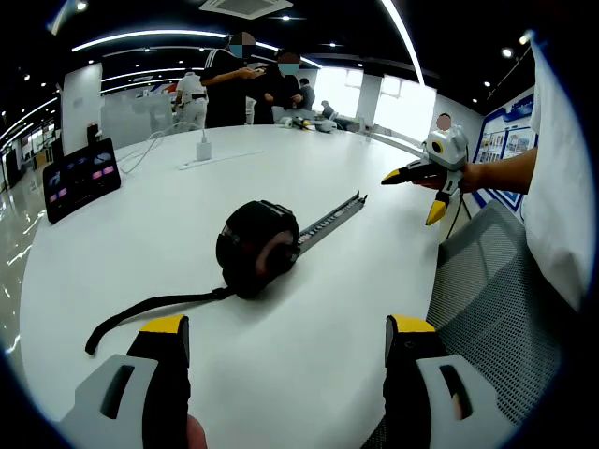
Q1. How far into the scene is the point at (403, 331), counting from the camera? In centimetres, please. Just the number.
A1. 8.6

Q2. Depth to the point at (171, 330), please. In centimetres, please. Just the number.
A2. 7.6

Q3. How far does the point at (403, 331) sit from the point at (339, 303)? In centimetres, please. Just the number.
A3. 11.5

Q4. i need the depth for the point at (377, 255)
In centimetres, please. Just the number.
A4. 27.1

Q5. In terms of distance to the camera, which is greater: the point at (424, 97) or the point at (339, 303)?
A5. point at (424, 97)

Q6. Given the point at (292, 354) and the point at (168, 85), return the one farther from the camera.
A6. point at (168, 85)

